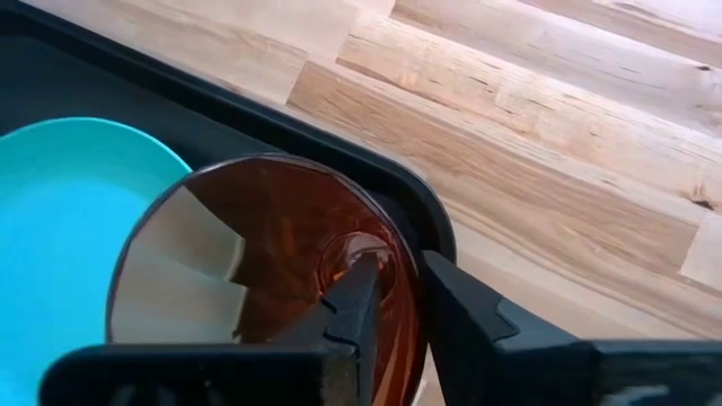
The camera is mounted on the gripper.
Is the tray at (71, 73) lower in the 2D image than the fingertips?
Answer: no
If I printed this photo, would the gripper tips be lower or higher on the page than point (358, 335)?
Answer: higher
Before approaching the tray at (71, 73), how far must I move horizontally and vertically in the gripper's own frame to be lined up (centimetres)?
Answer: 25.5 centimetres to the left, 5.1 centimetres up
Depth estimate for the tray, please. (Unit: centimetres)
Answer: 29.9 centimetres
